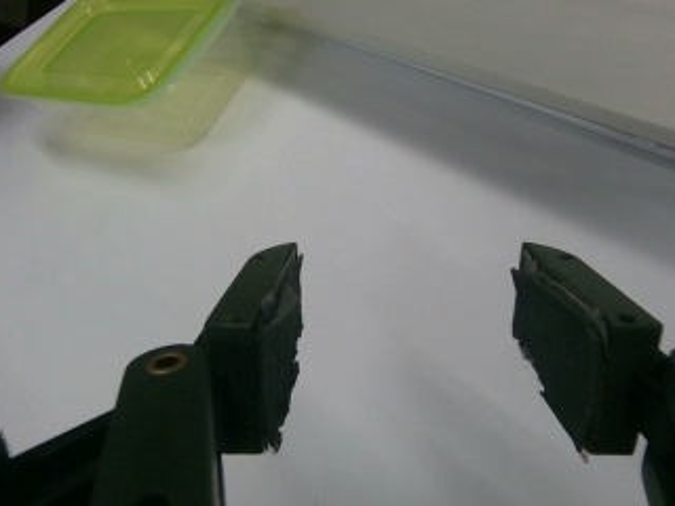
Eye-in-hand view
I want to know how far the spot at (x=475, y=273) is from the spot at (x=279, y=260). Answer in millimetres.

Around 115mm.

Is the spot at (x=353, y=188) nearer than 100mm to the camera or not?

No.

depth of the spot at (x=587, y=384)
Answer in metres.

Around 0.073m.

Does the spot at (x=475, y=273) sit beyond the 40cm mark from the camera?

No.

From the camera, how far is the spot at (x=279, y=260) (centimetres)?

Around 9.2cm.

